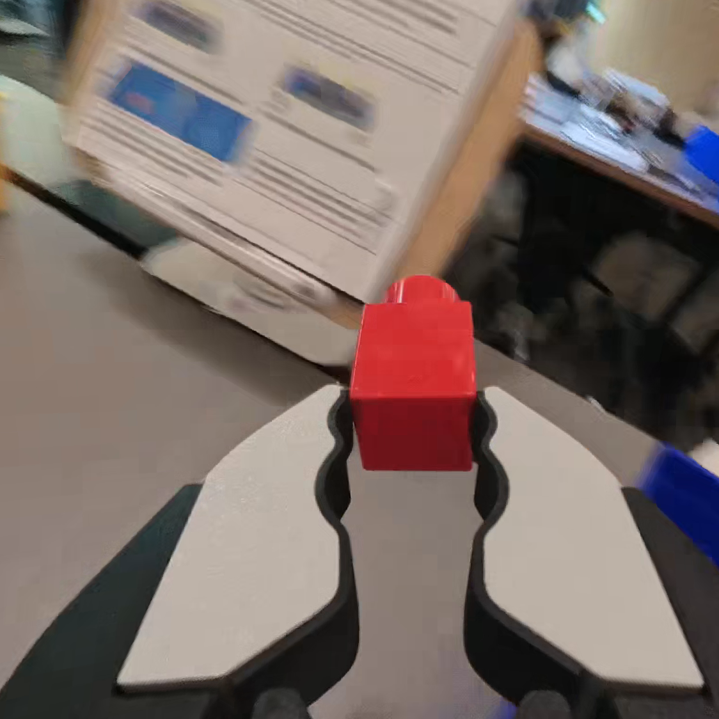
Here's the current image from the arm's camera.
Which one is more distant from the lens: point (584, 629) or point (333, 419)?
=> point (333, 419)
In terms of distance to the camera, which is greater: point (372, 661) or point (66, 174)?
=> point (66, 174)
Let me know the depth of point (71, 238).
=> 555 mm
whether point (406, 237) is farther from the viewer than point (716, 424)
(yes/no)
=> no
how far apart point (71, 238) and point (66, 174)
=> 132 mm
